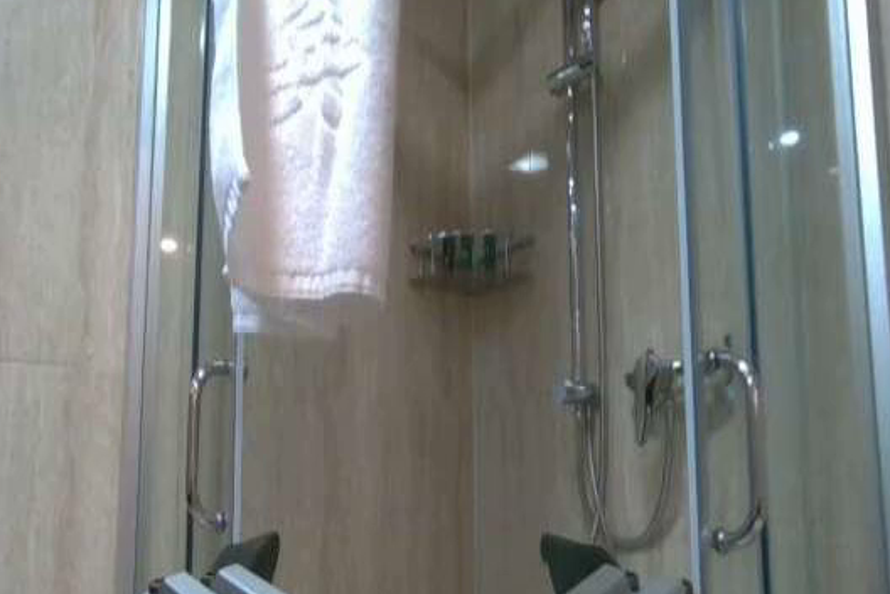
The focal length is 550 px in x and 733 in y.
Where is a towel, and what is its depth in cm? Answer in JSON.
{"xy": [304, 22], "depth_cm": 51.1}
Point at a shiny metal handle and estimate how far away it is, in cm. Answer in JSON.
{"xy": [214, 520], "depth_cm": 68.3}
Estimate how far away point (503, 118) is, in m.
1.445
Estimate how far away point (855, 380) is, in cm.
78.5
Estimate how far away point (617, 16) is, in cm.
117.7
